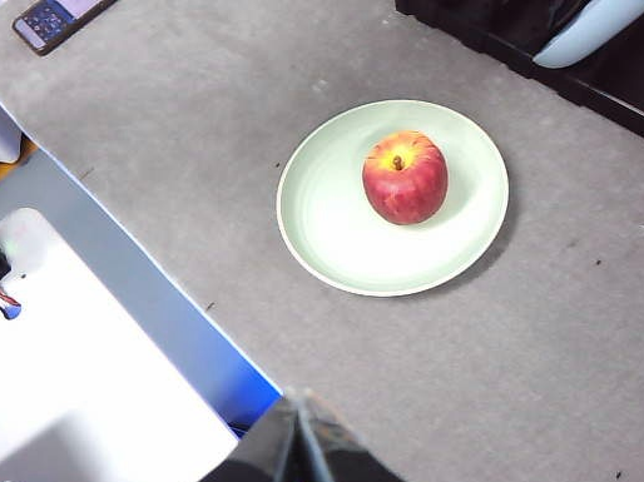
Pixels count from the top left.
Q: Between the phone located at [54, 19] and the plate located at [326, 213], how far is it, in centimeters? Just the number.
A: 45.1
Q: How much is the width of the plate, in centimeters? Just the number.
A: 20.3
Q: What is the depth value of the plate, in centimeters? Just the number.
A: 52.7
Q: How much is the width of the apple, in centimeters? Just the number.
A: 7.5
